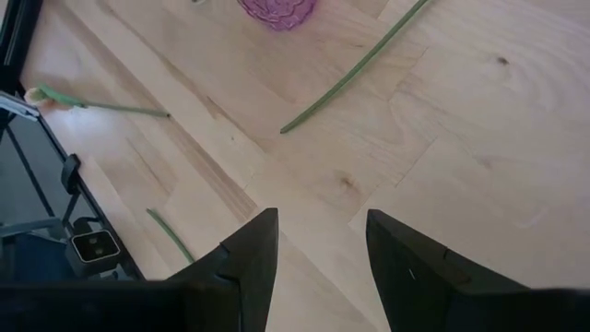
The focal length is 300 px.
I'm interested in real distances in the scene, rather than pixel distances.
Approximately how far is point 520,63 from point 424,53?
57mm

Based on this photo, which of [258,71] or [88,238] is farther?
[88,238]

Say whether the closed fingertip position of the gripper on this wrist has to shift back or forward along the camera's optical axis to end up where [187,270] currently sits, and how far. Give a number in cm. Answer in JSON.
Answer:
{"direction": "back", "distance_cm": 4.7}

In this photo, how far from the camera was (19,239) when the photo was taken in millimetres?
1238

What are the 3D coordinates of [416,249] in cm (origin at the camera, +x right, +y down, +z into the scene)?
(3.0, 2.0, 7.3)

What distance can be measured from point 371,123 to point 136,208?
30.7cm

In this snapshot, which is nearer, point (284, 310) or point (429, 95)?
point (429, 95)

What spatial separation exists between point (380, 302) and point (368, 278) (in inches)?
0.77

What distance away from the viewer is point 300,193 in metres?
0.256

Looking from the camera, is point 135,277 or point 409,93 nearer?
point 409,93

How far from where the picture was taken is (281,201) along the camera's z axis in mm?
266

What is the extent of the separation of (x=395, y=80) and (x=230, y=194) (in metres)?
0.181

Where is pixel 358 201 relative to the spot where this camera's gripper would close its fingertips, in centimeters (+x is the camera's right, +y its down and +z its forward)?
(3.8, 0.8, 12.2)

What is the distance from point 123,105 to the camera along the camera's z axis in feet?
1.273

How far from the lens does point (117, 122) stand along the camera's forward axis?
39.3 centimetres

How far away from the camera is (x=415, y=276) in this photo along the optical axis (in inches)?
2.77

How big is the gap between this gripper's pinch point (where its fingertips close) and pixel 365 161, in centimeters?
12.9

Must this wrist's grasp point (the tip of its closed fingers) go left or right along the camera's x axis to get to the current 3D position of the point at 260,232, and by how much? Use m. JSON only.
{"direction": "left", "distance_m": 0.020}

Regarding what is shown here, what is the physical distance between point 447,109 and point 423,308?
16.9 centimetres

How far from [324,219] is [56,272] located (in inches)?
51.02

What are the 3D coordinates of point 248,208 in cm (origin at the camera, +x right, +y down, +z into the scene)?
(-4.5, 3.9, 28.4)

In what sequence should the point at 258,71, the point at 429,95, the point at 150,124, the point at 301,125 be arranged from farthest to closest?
the point at 150,124 → the point at 258,71 → the point at 301,125 → the point at 429,95

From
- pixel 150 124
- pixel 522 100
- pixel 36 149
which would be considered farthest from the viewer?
pixel 36 149

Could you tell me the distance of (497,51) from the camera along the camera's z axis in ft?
0.616

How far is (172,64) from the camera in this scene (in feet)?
1.118

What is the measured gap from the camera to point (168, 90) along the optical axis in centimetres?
34.4

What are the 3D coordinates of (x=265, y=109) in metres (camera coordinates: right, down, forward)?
(-0.028, -0.054, 0.275)
